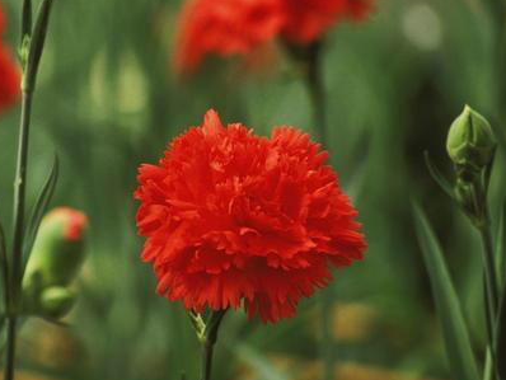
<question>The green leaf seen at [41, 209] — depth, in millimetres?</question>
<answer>467 millimetres.</answer>
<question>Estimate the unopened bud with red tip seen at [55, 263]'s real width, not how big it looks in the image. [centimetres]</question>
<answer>1.6 centimetres.</answer>
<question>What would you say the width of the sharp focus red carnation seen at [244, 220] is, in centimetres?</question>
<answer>5.7 centimetres.</answer>
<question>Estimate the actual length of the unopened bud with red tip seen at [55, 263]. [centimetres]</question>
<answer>3.4 centimetres.</answer>
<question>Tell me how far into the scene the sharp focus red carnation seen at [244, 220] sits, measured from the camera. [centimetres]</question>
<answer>42.3 centimetres.</answer>
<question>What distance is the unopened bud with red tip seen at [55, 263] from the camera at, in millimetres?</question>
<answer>541 millimetres.</answer>
